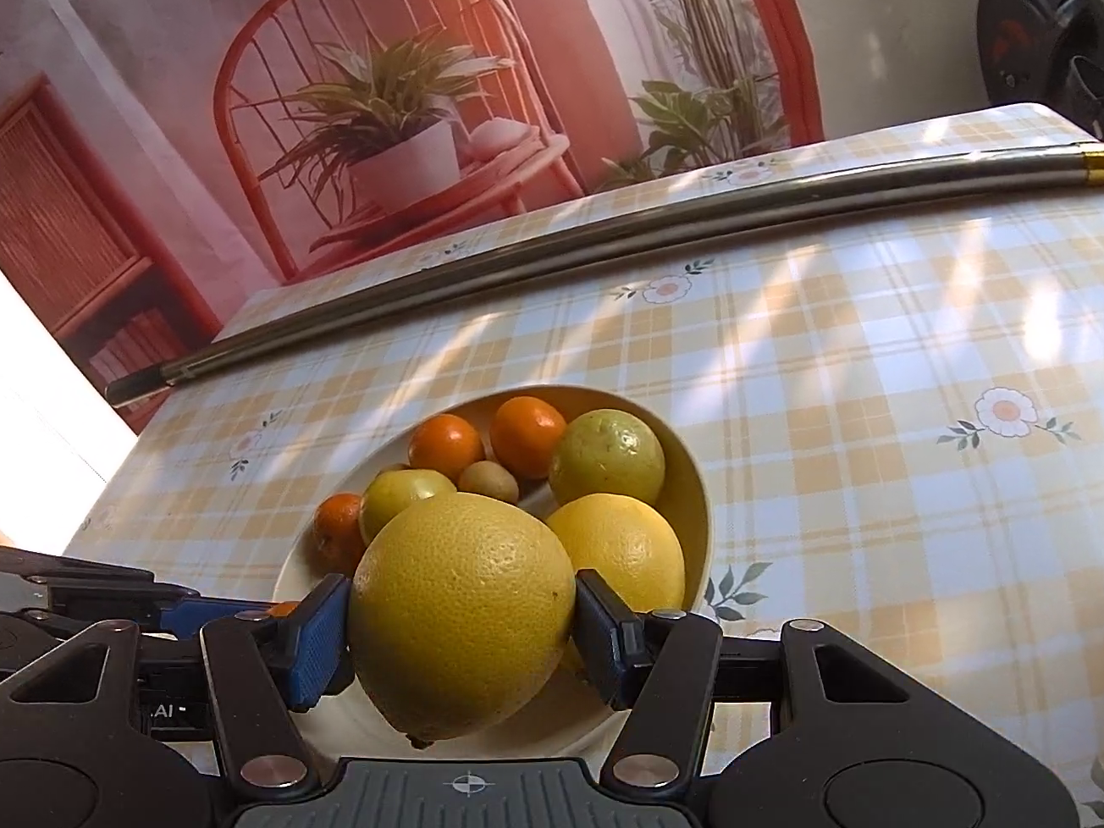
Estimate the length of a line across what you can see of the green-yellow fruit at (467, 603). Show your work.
Real size ~ 4.9 cm
Edge pixels: (364, 690), (552, 534)
Size in the image = sqrt((552 - 364)**2 + (690 - 534)**2) = 244 px
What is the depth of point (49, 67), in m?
0.530
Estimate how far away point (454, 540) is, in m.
0.117
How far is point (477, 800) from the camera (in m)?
0.054
